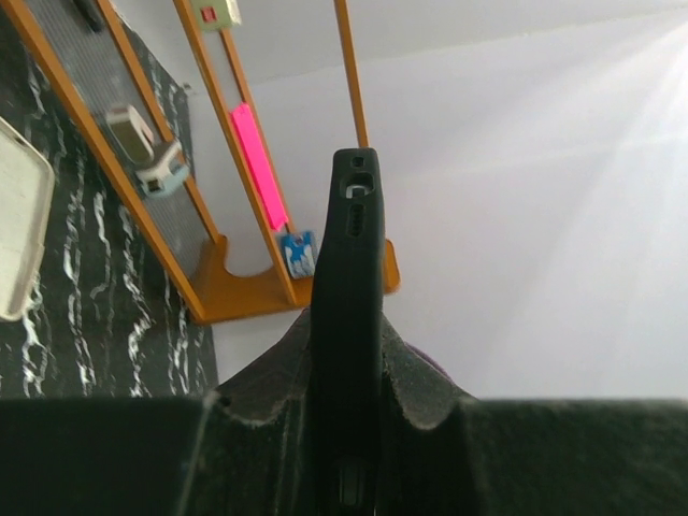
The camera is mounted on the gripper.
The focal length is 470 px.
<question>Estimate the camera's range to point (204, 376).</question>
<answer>about 69.3 centimetres</answer>
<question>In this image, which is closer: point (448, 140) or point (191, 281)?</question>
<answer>point (191, 281)</answer>
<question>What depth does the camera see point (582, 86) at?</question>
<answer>about 80.9 centimetres</answer>
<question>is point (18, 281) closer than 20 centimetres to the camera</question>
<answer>nope</answer>
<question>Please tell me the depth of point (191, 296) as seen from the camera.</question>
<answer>about 63.4 centimetres</answer>
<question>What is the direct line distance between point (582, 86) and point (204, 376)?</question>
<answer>about 79.9 centimetres</answer>
